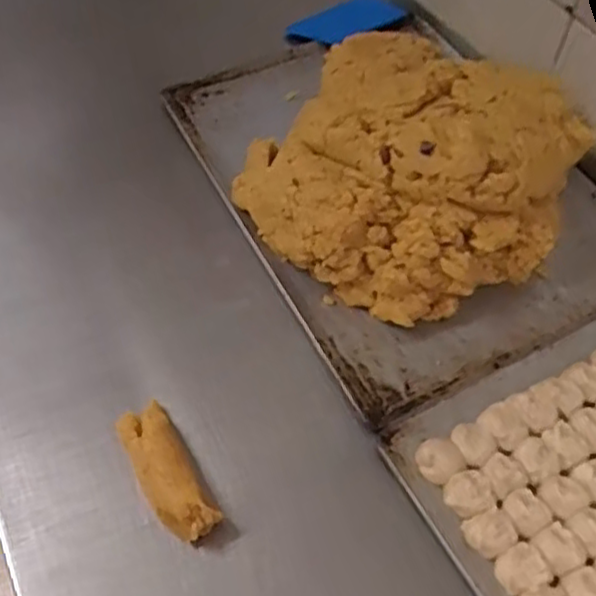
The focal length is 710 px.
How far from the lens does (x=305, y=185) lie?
616 mm

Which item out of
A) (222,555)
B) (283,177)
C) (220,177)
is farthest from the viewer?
(220,177)

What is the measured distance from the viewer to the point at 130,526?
0.50 meters

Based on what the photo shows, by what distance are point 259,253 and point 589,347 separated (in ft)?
0.95

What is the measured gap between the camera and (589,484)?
0.51 m

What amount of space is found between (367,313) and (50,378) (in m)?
0.27

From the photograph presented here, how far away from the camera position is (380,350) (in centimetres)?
59.2

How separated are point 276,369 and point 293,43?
435 mm

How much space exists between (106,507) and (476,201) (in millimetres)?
377

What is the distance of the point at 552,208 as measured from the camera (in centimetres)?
61.5

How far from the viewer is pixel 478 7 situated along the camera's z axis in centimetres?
84.6

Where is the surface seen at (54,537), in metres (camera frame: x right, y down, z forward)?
(-0.174, 0.171, 0.497)

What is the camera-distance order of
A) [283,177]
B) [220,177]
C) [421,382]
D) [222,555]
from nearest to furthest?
[222,555] → [421,382] → [283,177] → [220,177]

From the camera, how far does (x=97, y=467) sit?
52.2cm

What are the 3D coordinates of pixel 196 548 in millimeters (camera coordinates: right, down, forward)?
(-71, 176, 492)

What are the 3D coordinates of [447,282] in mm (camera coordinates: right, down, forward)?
(124, -13, 592)

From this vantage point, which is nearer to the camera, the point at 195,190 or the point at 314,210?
the point at 314,210

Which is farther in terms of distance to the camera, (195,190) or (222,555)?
(195,190)

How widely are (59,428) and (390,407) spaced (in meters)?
0.26

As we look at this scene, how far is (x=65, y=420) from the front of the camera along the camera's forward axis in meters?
0.55

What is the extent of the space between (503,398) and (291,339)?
17.5 cm

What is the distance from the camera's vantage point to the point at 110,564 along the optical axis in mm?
489
